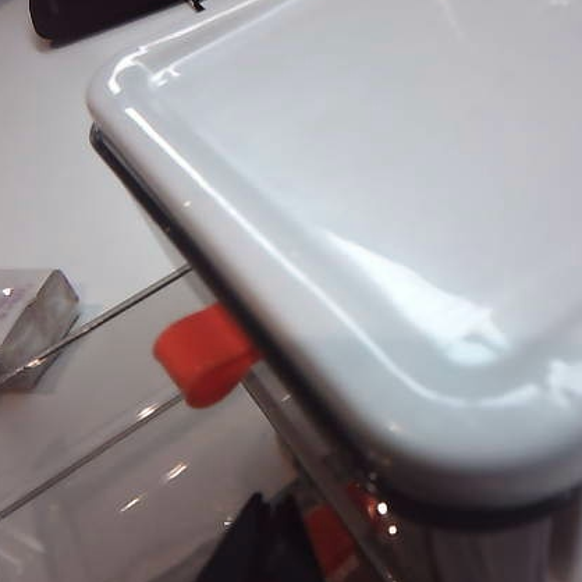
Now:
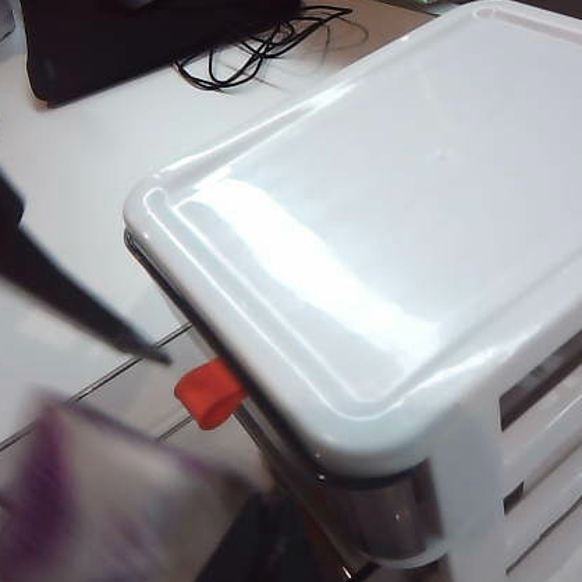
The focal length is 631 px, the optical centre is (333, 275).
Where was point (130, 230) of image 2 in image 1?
[96, 123]
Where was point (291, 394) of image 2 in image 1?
[335, 356]
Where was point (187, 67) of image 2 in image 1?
[203, 2]
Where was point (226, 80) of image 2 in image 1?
hidden
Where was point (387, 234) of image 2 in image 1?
[483, 111]
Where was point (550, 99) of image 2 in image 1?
out of view
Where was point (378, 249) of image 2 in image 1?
[470, 132]
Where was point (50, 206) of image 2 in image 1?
[48, 151]
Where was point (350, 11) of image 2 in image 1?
out of view
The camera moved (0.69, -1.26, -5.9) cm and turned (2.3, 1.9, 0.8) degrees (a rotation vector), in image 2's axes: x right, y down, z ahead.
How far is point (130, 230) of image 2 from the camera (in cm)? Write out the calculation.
Same point in image 1: (96, 123)
Lens distortion: small
Without the rotation = (96, 123) rotated by (-2.3, -1.9, -0.8) degrees = (72, 151)
Disparity in y = 151 - 230 = -79 px
Pixels from centre = 151 - 275 = -124 px
Depth = (focal length * move down - pixels from centre * move ahead) / disparity = (631 * (-1.26) - (-124) * (-5.9)) / (-79) = (-795.06 - 731.6) / (-79) = -1526.66 / (-79) = 19.3 cm
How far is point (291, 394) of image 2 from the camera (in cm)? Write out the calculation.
Same point in image 1: (335, 356)
Lens distortion: small
Without the rotation = (335, 356) rotated by (-2.3, -1.9, -0.8) degrees = (315, 382)
Disparity in x = 315 - 291 = 24 px
Pixels from centre = 315 - 333 = -18 px
Depth = (focal length * move right - pixels from centre * move ahead) / disparity = (631 * 0.69 - (-18) * (-5.9)) / 24 = (435.39 - 106.2) / 24 = 329.19 / 24 = 13.7 cm
